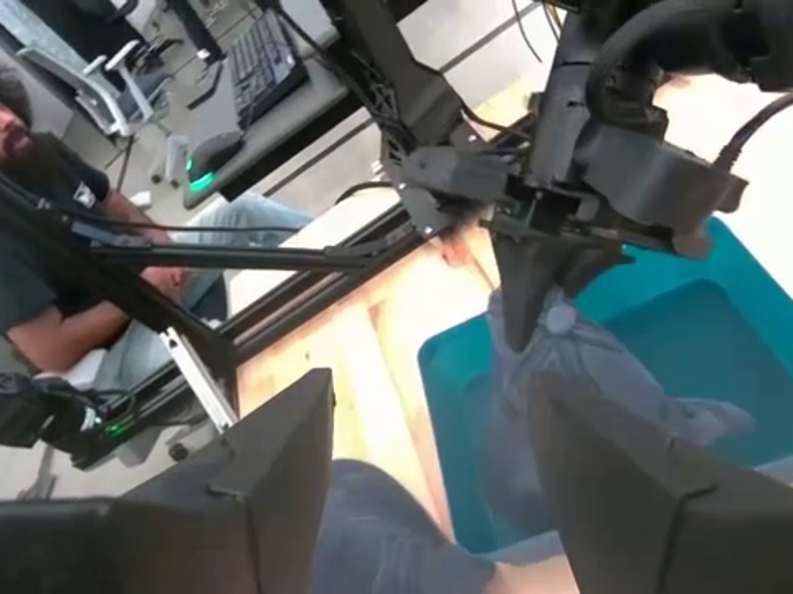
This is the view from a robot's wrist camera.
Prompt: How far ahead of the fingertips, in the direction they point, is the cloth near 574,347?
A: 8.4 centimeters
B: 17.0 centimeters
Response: B

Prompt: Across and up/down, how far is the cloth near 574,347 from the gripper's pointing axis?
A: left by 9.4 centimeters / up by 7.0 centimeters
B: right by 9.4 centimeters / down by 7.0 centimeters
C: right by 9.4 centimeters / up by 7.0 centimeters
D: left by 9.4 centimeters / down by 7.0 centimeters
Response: B

